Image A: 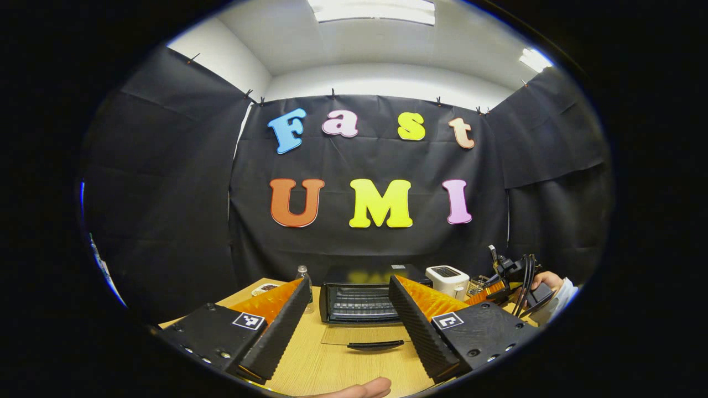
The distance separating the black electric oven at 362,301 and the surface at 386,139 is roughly 97.6 centimeters.
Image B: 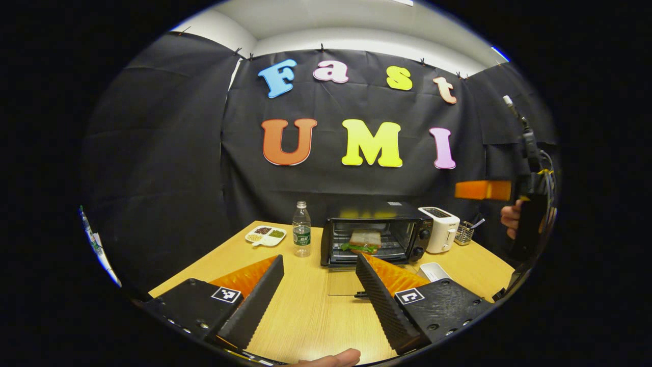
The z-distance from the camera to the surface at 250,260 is 45.5 centimeters.
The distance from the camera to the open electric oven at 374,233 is 53.2 centimeters.
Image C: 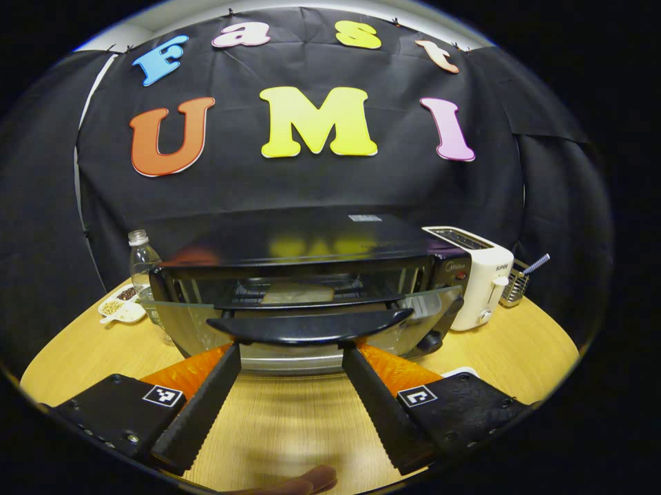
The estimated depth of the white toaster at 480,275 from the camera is 27.6 centimeters.
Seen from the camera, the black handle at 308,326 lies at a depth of 11.9 centimeters.
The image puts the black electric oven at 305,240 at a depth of 24.0 centimeters.
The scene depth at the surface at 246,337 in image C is 11.1 centimeters.
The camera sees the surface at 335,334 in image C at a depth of 11.6 centimeters.
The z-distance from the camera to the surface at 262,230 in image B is 67.3 centimeters.
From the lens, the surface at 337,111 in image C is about 54.6 centimeters away.
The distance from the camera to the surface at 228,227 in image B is 85.5 centimeters.
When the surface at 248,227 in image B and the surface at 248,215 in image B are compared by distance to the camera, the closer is the surface at 248,227 in image B.
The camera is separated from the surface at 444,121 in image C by 57.1 centimeters.
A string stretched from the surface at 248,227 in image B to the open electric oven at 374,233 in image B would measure 58.8 centimeters.
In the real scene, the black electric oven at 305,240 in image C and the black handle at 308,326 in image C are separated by 13.6 centimeters, point to point.
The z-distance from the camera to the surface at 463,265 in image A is 84.8 centimeters.
